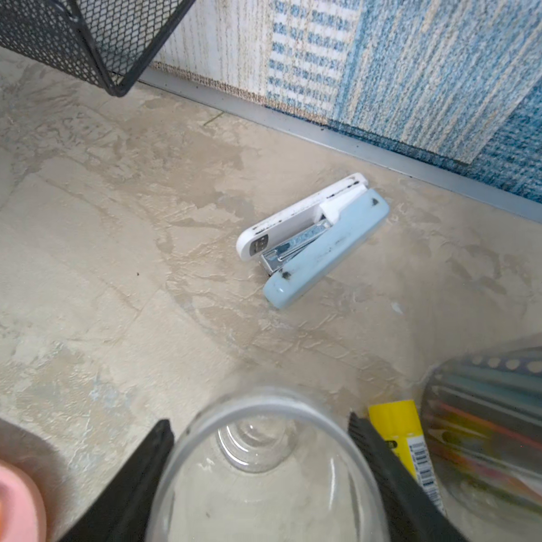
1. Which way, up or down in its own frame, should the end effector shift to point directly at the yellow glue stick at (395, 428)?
down
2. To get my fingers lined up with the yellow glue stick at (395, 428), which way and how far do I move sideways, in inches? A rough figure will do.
3 inches to the right
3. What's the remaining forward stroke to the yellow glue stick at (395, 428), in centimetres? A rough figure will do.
5 centimetres
